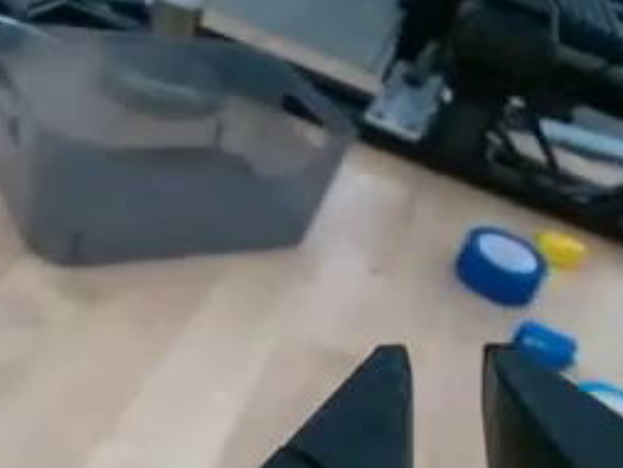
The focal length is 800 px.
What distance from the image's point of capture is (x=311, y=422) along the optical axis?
0.264ft

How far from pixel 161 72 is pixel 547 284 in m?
0.31

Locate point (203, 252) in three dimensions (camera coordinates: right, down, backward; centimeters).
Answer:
(-6.3, 1.1, -48.0)

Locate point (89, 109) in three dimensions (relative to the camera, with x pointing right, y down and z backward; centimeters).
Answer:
(-14.4, -8.1, -53.2)

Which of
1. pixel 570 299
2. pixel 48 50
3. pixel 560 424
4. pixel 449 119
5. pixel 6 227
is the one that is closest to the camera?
pixel 560 424

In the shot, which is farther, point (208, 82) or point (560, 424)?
point (208, 82)

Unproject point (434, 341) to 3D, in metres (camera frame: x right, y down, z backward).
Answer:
(0.075, 0.065, -0.478)

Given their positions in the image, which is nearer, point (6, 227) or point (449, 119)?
point (6, 227)

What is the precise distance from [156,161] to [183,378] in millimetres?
212

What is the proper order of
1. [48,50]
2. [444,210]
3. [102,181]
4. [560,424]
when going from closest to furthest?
[560,424] → [102,181] → [48,50] → [444,210]

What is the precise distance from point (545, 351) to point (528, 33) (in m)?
0.27

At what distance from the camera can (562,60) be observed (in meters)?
0.93

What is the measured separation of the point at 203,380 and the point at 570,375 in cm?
23.4

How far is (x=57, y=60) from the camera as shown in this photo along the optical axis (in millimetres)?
500

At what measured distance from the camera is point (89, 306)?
418mm

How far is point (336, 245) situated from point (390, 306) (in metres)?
0.06

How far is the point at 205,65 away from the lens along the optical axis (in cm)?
56.2

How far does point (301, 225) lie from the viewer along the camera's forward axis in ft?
1.68

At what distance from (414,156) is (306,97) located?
174 millimetres

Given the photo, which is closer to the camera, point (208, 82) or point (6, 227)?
point (6, 227)

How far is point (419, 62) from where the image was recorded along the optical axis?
813 millimetres

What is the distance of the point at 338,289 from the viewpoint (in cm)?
49.4

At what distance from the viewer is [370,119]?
27.00 inches
